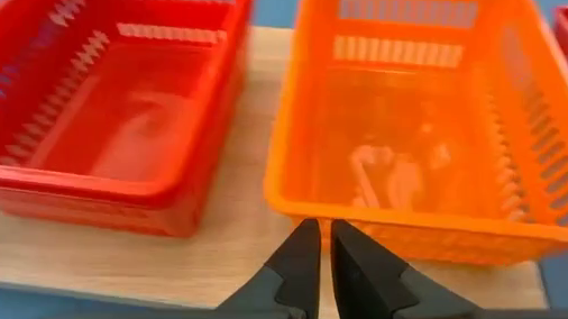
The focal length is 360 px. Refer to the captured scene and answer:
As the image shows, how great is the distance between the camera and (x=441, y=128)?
218 mm

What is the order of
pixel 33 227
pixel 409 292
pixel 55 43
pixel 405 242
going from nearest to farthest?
pixel 409 292 < pixel 405 242 < pixel 33 227 < pixel 55 43

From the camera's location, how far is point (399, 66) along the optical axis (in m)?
0.250

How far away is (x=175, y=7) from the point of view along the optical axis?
0.247m

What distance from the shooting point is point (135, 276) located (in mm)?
165

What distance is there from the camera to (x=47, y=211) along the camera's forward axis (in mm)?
167

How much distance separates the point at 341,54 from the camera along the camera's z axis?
9.92 inches

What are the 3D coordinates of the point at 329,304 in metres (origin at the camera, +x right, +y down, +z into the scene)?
(0.021, 0.067, 0.165)

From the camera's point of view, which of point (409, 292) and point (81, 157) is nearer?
point (409, 292)

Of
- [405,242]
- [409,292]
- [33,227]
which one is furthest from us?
[33,227]

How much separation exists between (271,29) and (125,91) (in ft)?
0.368

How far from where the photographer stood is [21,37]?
0.199 m

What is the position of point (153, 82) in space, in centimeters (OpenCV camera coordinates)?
(-8.5, -5.0, 24.0)

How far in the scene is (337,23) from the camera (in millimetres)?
237

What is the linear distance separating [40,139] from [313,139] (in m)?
0.156

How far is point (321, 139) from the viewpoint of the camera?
21.3cm

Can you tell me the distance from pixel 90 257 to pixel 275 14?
0.259 m

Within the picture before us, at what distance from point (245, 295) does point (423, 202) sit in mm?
150

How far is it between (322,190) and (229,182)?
49mm

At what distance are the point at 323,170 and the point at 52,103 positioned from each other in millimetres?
165

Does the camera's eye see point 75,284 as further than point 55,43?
No

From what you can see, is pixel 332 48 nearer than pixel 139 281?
No

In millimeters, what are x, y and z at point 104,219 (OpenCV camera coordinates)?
(-80, 27, 162)
